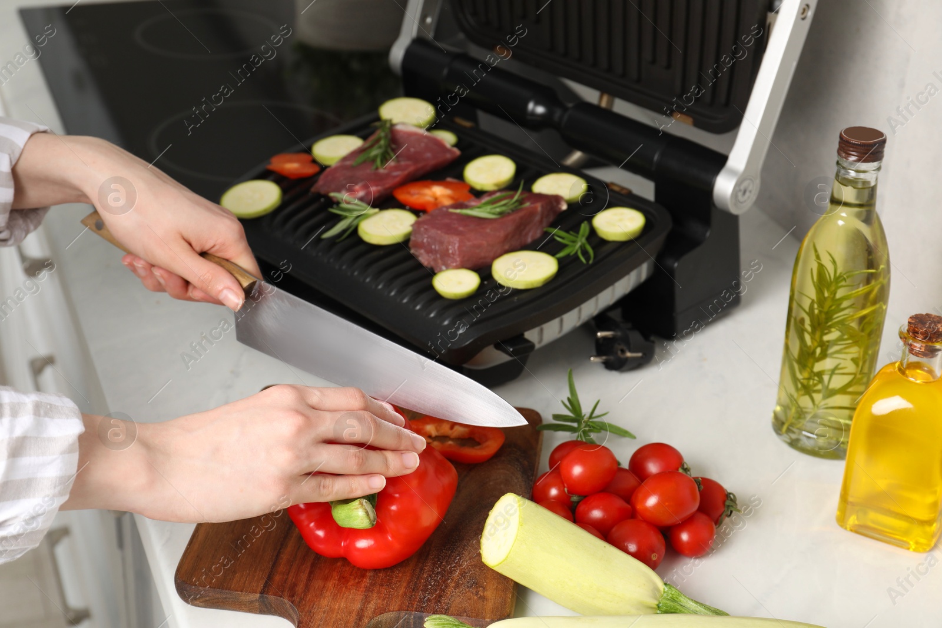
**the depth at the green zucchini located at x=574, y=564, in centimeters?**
74.8 cm

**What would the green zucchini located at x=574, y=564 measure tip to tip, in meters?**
0.155 m

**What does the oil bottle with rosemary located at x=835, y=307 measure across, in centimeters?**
6.5 cm

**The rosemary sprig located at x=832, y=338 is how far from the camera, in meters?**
0.837 m

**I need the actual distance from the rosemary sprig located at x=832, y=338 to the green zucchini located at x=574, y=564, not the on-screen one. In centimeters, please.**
24.2 cm

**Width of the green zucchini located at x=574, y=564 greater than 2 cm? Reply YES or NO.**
YES

